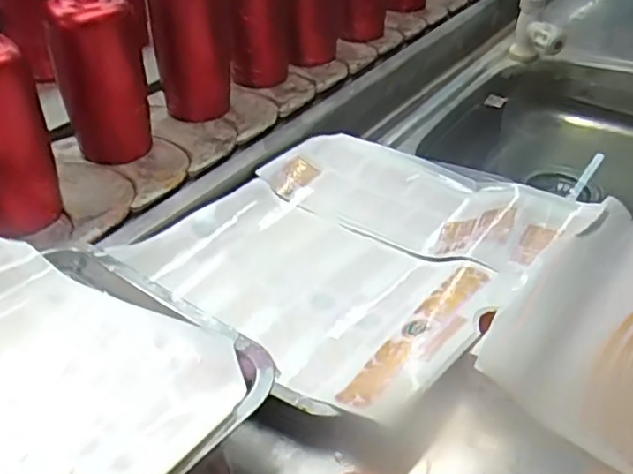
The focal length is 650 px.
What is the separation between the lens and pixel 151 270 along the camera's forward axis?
22.44 inches

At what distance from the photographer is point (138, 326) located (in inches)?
18.14

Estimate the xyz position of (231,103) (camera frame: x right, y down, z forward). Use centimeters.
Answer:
(-10.8, -17.1, 83.9)

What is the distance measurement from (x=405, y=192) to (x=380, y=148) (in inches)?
2.87

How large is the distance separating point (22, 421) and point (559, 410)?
0.345m

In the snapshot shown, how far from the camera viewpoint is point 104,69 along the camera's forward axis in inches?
26.14

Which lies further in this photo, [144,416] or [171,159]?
[171,159]

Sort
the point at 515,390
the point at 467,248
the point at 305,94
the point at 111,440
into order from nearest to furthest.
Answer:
the point at 111,440 → the point at 515,390 → the point at 467,248 → the point at 305,94

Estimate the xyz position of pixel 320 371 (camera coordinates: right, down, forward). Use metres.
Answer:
(0.003, 0.097, 0.466)

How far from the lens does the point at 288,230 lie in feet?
2.063

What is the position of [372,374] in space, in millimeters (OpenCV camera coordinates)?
(39, 95, 444)

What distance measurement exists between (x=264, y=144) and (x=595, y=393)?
0.426 metres

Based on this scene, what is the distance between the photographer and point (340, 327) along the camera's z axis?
0.512m

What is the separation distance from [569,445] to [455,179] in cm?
32.6

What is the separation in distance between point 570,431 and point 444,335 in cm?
10.6

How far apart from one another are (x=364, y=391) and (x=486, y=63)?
2.292 ft

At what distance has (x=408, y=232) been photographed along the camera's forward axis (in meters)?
0.623

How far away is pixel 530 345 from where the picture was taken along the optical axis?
1.484 feet

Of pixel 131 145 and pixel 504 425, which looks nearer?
pixel 504 425

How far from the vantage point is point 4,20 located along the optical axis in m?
0.877

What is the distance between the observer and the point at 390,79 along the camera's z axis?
2.877ft

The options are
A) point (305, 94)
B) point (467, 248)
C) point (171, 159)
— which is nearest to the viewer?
point (467, 248)

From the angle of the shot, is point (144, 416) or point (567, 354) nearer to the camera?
point (144, 416)
